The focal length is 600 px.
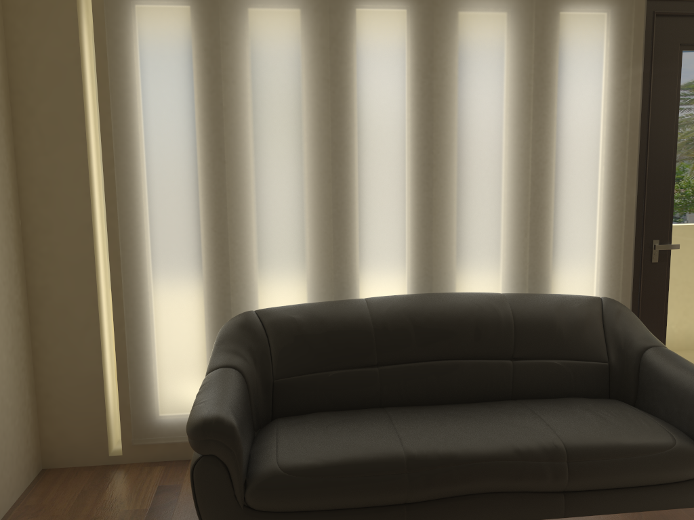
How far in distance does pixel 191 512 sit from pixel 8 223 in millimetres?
1635

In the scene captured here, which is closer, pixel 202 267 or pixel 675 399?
pixel 675 399

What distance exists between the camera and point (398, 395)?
2900 mm

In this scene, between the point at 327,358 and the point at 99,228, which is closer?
the point at 327,358

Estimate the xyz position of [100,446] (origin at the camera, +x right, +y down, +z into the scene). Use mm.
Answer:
(-1330, 1008, 3246)

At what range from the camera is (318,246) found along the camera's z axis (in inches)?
127

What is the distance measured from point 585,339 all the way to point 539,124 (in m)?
1.18

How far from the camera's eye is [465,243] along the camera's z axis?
3.31m

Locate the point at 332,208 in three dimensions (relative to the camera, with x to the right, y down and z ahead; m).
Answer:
(-0.08, -0.27, 3.20)

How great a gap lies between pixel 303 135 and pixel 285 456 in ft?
5.30

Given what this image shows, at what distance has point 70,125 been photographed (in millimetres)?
3016

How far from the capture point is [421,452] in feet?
7.76

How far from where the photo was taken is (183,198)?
311 centimetres

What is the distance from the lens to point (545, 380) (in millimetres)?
2977

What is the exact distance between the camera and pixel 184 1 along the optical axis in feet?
9.79

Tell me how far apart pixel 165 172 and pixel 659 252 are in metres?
2.81

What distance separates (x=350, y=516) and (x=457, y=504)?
0.43 m

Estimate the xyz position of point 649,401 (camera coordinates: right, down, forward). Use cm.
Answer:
(144, 67, 286)

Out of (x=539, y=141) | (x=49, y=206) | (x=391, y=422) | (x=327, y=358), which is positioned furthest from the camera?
(x=539, y=141)

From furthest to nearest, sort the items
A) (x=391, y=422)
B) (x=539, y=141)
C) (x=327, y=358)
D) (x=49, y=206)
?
(x=539, y=141) → (x=49, y=206) → (x=327, y=358) → (x=391, y=422)

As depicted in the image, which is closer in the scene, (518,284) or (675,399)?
(675,399)

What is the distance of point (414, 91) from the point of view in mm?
3170

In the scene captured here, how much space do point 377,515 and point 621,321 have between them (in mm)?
1664
